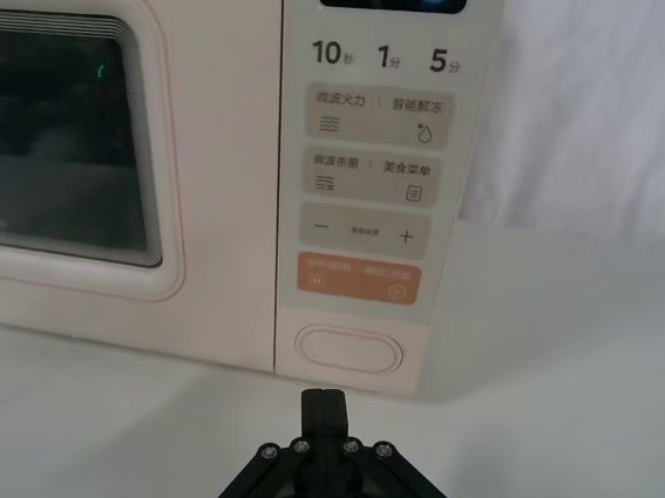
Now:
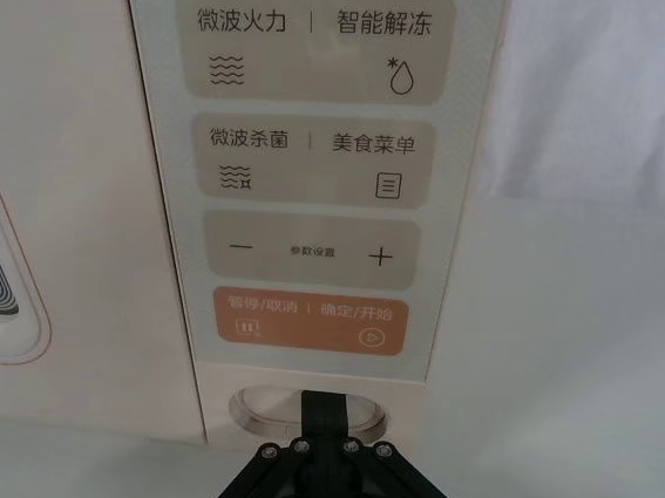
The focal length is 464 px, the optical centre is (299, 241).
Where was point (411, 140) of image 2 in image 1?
[428, 168]
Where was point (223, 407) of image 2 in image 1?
[290, 340]
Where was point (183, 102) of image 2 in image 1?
[301, 139]
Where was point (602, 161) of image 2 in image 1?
[591, 200]
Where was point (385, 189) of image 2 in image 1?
[412, 195]
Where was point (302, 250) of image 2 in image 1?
[358, 230]
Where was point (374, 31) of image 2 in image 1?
[412, 109]
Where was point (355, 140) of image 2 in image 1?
[397, 166]
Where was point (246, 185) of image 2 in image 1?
[330, 188]
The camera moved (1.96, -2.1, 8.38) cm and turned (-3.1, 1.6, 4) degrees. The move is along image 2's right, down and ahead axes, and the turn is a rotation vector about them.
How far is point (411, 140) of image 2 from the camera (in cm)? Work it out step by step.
In image 1: (428, 168)
Lens distortion: small
Corrected for the turn = (428, 168) rotated by (3.1, -1.6, -4) degrees = (409, 134)
Shift in y = 134 - 140 = -6 px, too small to triangulate
Depth by eye ~ 10.7 cm
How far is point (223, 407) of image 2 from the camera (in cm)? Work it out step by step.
In image 1: (290, 340)
Lens distortion: small
Corrected for the turn = (290, 340) rotated by (3.1, -1.6, -4) degrees = (283, 315)
Shift in y = 315 - 407 = -92 px
Pixels from centre = 315 - 241 = 74 px
Depth = (focal length * move down - pixels from centre * move ahead) / shift = (464 * (-2.1) - 74 * 8.38) / (-92) = (-974.4 - 620.12) / (-92) = -1594.52 / (-92) = 17.3 cm
